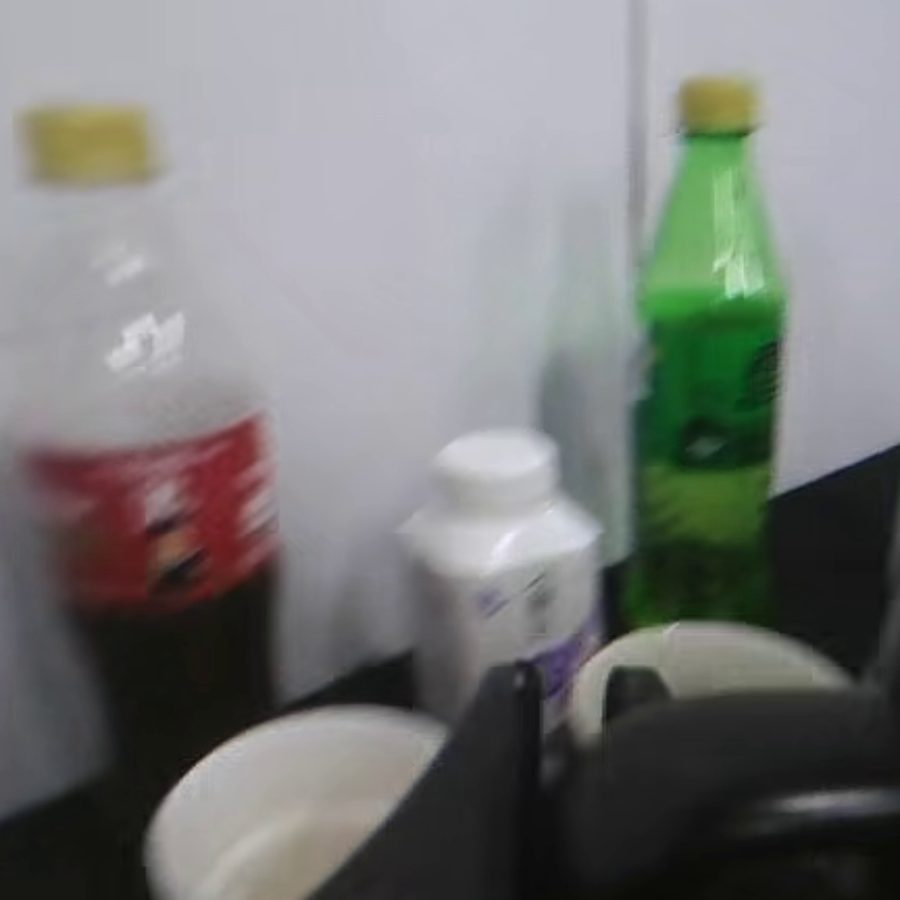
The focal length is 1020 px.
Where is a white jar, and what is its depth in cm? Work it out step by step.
Location: (503, 569)
Edges: (409, 578), (598, 578)
Span in pixels = 598 - 409 = 189 px
Actual span ≈ 6.5 cm
Distance from the camera = focal length * actual span / span in pixels = 1020 * 6.5 / 189 = 35.1 cm
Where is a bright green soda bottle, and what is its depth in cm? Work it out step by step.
Location: (707, 355)
Edges: (644, 349), (780, 354)
Span in pixels = sqrt((780 - 644)^2 + (354 - 349)^2) = 136 px
Actual span ≈ 5.2 cm
Distance from the camera = focal length * actual span / span in pixels = 1020 * 5.2 / 136 = 39.0 cm
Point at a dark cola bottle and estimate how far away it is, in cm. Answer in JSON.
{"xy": [148, 461], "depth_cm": 25.9}
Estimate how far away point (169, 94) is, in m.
0.329
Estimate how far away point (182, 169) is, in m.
0.337
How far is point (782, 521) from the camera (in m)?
0.583
